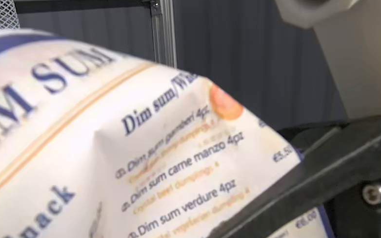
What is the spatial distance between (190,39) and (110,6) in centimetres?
18.1

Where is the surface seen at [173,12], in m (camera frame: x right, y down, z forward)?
(-0.041, -0.200, 0.734)

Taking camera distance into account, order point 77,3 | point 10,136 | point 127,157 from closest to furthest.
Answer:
point 10,136 → point 127,157 → point 77,3

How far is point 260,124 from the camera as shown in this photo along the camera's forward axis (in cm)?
11.9

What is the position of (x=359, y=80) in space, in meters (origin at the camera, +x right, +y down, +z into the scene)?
(0.068, -0.013, 0.146)

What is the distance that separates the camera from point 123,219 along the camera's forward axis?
0.095m

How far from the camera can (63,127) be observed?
0.077m

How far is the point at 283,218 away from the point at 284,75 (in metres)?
0.557

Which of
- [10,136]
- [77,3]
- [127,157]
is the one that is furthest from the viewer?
[77,3]

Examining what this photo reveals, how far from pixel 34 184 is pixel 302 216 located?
91 mm

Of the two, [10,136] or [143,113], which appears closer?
[10,136]

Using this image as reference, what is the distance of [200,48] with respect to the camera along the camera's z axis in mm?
723

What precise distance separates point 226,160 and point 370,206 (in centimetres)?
5.0

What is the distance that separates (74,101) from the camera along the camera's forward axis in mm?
82

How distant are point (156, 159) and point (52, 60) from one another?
4.0 centimetres

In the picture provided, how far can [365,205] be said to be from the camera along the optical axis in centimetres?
11.4

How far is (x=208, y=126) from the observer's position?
111mm

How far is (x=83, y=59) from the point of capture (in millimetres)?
92

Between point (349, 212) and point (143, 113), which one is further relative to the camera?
point (349, 212)

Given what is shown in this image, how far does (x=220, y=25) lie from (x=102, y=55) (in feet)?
2.005

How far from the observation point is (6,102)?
0.073 m

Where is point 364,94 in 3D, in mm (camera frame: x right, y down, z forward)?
(71, -8, 147)
